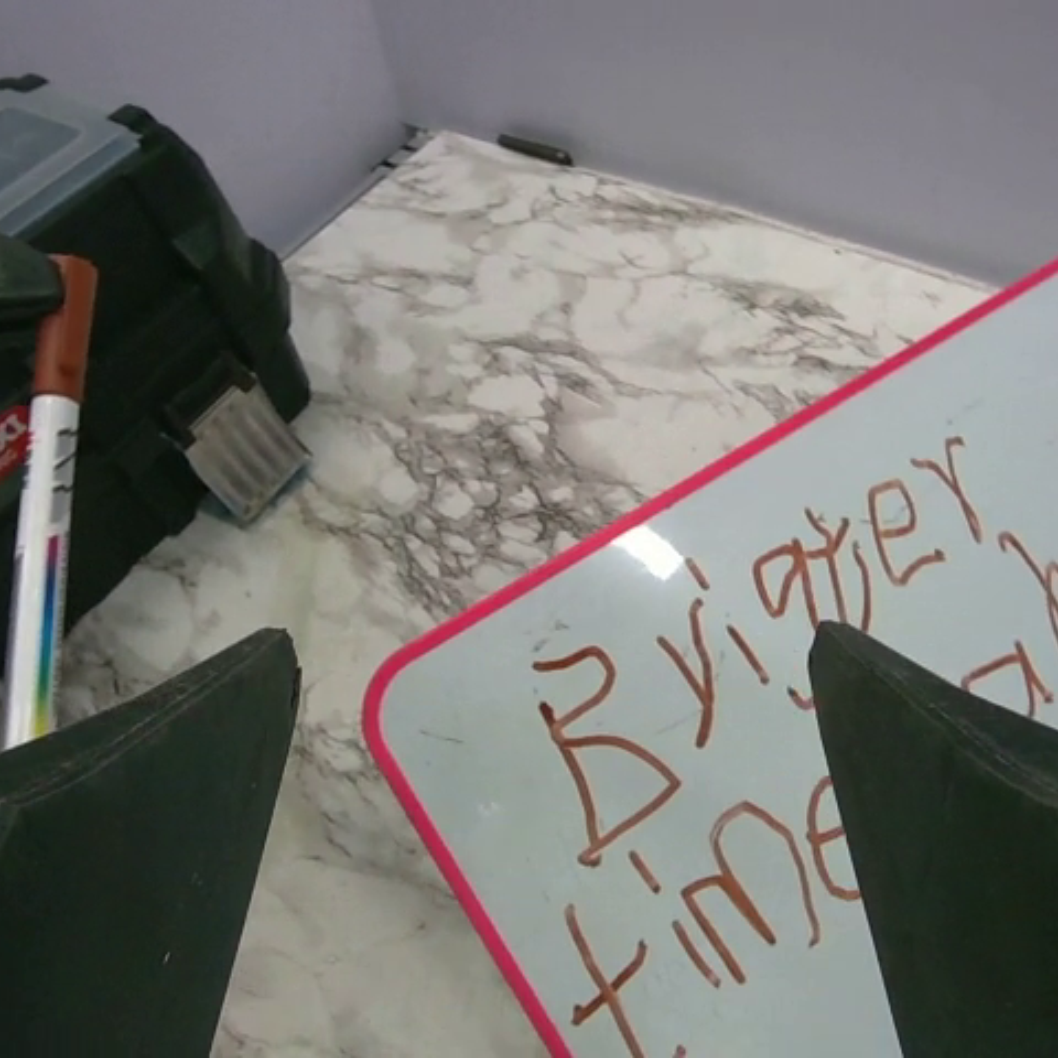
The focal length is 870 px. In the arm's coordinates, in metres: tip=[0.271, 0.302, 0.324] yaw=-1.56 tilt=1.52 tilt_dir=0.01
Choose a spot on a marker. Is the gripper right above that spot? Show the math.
Marker: at (60, 353)
Where the gripper would land: (625, 914)
Offset right in the picture ~ -0.124 m
Offset up in the picture ~ 0.091 m
Picture right, in the arm's axes = (cos(yaw), sin(yaw)) = (cos(-1.56), sin(-1.56)) = (0.011, -1.000)
Picture up, in the arm's axes = (-sin(yaw), cos(yaw)) = (1.000, 0.011)
Move = offset right * picture right + offset up * picture up = -0.124 * (0.011, -1.000) + 0.091 * (1.000, 0.011) = (0.090, 0.125) m
Target = tip + move = (0.271, 0.302) + (0.090, 0.125) = (0.361, 0.427) m
Distance to move = sqrt(0.090**2 + 0.125**2) = 0.154 m
Lined up (within 0.02 m)? 0.154 >= 0.02, so no
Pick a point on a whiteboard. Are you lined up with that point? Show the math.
Whiteboard: at (1039, 501)
Where the gripper would land: (625, 914)
Offset right in the picture ~ 0.178 m
Offset up in the picture ~ 0.148 m
Picture right, in the arm's axes = (cos(yaw), sin(yaw)) = (cos(-1.56), sin(-1.56)) = (0.011, -1.000)
Picture up, in the arm's axes = (-sin(yaw), cos(yaw)) = (1.000, 0.011)
Move = offset right * picture right + offset up * picture up = 0.178 * (0.011, -1.000) + 0.148 * (1.000, 0.011) = (0.150, -0.176) m
Target = tip + move = (0.271, 0.302) + (0.150, -0.176) = (0.421, 0.126) m
Distance to move = sqrt(0.150**2 + (-0.176)**2) = 0.231 m
Lined up (within 0.02 m)? 0.231 >= 0.02, so no
